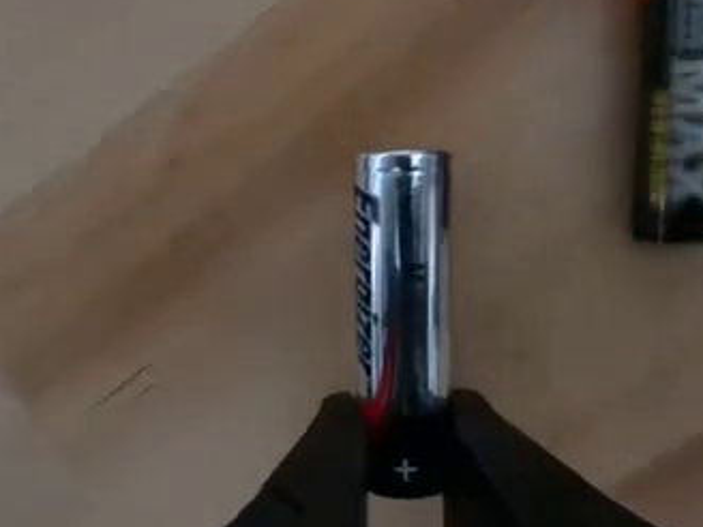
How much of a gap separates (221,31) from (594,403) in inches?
3.37

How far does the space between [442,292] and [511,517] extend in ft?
0.13

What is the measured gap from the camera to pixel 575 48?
0.11m

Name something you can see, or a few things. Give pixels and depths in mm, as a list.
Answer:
- black-and-red battery (701, 78): 96 mm
- silver battery (404, 260): 99 mm

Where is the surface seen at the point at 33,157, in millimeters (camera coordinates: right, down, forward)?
(-53, -17, 115)

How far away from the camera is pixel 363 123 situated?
11.2cm

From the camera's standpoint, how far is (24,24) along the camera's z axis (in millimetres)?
113

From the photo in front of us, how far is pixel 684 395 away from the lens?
0.11m

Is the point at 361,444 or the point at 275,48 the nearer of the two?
the point at 361,444

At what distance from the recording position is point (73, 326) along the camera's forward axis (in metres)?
0.12

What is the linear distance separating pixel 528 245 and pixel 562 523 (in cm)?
5.6

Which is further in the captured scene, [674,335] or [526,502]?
[674,335]

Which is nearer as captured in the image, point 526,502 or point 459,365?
point 526,502

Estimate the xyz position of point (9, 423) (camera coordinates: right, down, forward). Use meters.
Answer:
(-0.061, 0.028, 0.121)

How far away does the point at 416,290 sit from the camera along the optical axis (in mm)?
99

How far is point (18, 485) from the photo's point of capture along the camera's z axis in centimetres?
12.2

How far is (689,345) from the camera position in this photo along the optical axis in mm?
113

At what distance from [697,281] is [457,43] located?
0.177 ft
